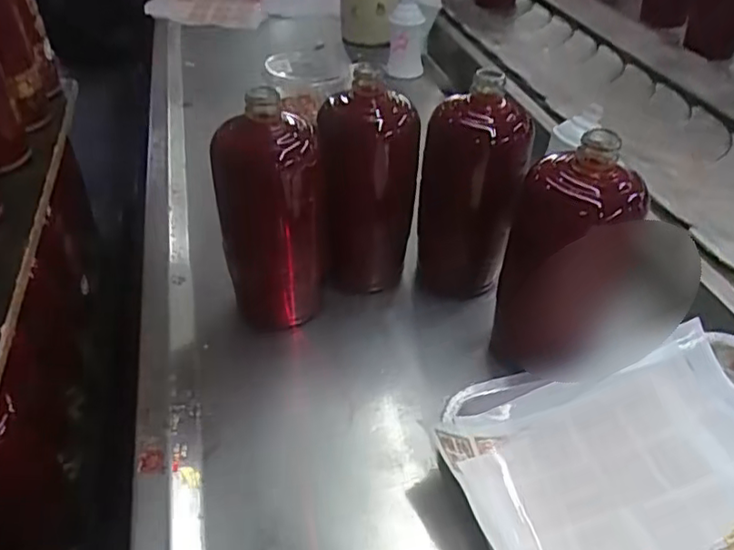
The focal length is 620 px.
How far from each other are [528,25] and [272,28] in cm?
46.6

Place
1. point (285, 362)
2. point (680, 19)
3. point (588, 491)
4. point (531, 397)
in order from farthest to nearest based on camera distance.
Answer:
point (680, 19)
point (285, 362)
point (531, 397)
point (588, 491)

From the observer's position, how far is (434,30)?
112.3cm

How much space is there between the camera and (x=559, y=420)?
17.64 inches

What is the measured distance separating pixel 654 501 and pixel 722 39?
888 millimetres

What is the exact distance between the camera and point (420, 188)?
1.792 feet

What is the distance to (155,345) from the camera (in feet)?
1.591

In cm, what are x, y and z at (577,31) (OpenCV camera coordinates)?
(37.3, -43.3, 110.7)

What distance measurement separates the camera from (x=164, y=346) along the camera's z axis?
1.587 feet

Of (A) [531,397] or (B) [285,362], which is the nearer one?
(A) [531,397]

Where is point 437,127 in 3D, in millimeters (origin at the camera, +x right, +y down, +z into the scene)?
(59, -123, 520)

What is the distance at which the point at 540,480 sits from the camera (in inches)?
16.40

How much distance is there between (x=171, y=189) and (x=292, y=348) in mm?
286

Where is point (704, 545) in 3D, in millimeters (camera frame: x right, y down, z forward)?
(206, 166, 381)

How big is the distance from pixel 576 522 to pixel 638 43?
0.923 metres

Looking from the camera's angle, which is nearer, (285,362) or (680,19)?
(285,362)

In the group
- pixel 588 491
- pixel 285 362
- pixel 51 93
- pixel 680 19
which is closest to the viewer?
pixel 588 491

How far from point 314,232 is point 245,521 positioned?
8.72 inches

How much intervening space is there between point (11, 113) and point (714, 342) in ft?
2.248

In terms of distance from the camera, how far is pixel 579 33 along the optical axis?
1105 mm

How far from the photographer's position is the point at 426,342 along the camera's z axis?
1.765ft

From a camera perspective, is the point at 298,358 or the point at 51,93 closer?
the point at 298,358

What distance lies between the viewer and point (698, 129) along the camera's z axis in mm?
769
